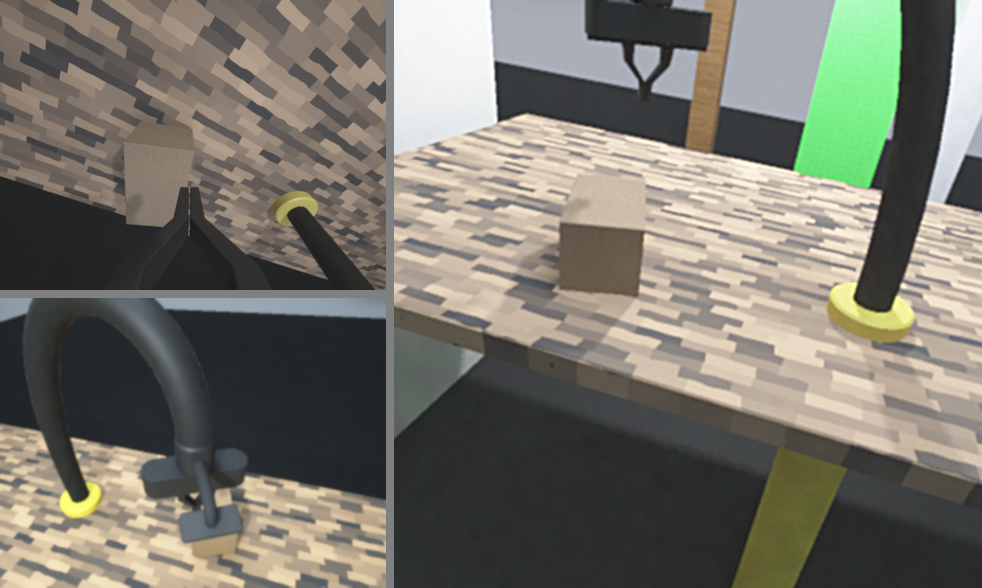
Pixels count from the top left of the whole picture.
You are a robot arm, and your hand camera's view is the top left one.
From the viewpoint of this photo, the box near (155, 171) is 19.1 cm away.
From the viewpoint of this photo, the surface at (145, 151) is 17.7 cm away.
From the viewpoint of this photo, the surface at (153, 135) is 20.1 cm away.
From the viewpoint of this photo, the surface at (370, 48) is 20.6 cm away.
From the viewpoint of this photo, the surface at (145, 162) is 18.4 cm away.
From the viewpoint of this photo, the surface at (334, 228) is 38.5 cm away.
